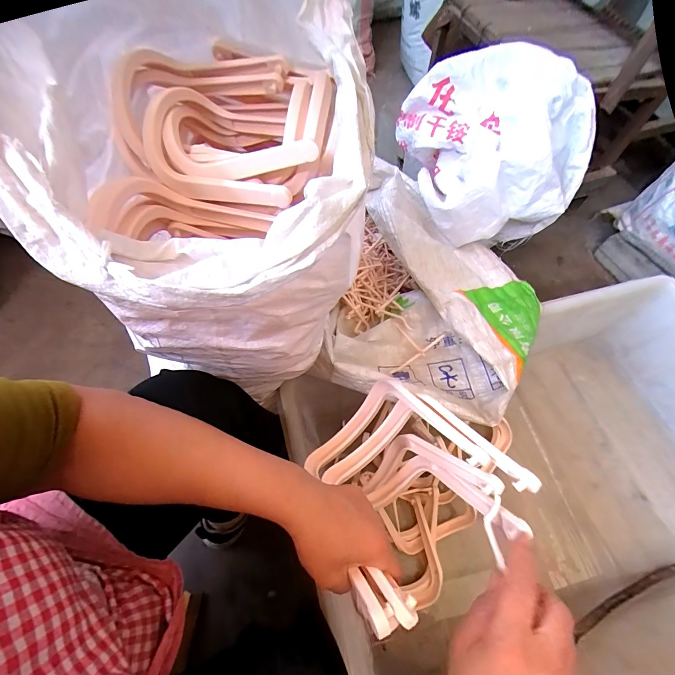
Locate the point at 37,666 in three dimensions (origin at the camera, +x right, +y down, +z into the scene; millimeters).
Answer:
(-167, 183, 181)

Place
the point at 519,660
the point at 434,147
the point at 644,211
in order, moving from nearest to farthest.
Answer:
1. the point at 519,660
2. the point at 434,147
3. the point at 644,211

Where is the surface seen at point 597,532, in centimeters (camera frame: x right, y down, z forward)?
(52.4, 39.3, 65.6)

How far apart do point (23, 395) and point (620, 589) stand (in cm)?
93.3

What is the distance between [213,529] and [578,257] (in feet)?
3.943

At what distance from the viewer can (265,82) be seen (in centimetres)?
41.4

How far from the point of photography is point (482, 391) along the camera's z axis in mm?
558

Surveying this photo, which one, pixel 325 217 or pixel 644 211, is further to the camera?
pixel 644 211

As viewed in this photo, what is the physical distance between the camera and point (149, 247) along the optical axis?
0.262m

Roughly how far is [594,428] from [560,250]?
565mm

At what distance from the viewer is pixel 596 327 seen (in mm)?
805

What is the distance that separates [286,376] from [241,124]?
1.183 feet

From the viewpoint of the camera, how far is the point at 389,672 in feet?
1.860

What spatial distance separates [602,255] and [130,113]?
1168 millimetres

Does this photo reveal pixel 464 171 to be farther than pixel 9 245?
No

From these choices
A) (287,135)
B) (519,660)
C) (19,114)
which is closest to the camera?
(519,660)

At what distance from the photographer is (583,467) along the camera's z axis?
2.314 ft

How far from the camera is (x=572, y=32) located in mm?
808

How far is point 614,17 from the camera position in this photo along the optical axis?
1.090 m

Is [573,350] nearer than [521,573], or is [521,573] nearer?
[521,573]

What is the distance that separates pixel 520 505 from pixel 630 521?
0.700 feet

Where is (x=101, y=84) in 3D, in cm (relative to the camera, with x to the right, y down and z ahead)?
(-30.3, -32.5, 41.8)

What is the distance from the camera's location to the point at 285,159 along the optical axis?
1.175ft
